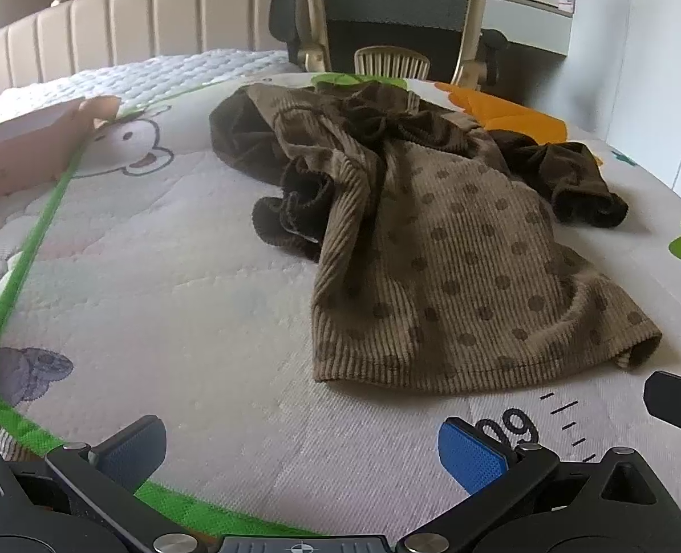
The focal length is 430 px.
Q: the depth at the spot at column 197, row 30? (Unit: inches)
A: 52.1
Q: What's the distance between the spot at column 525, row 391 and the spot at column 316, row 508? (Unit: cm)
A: 11.9
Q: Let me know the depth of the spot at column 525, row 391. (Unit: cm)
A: 19.5
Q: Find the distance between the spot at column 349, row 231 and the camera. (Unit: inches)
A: 9.2
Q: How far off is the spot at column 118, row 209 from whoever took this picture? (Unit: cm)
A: 32.1
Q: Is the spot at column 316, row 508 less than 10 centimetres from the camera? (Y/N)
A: N.
